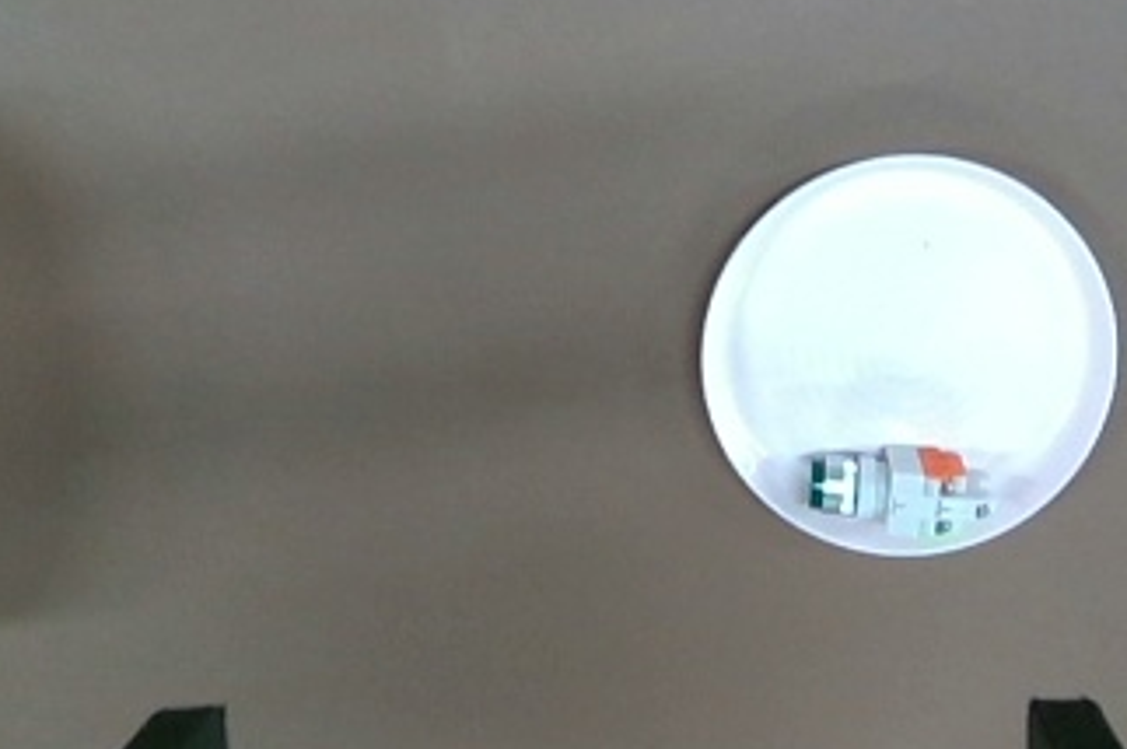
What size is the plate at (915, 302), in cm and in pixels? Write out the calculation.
Actual size ~ 18.5 cm
Edges: (701, 355), (1114, 355)
Size in pixels = 1114 - 701 = 413 px
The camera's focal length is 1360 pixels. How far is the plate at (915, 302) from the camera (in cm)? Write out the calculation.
Depth = focal length * actual size / size in pixels = 1360 * 18.5 / 413 = 60.9 cm
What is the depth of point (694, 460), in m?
0.63
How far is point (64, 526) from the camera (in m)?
0.64
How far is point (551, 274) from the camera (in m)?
0.62
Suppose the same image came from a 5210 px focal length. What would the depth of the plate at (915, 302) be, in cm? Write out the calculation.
Depth = focal length * actual size / size in pixels = 5210 * 18.5 / 413 = 233.4 cm
